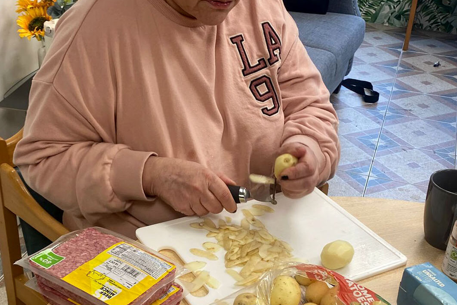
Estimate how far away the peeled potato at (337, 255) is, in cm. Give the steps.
Edge pixels: (320, 255), (354, 255)
Real size: about 6.0 cm
Size in pixels = 354 - 320 = 34 px
Focal length: about 580 px
Depth = focal length * real size / size in pixels = 580 * 6.0 / 34 = 102.4 cm
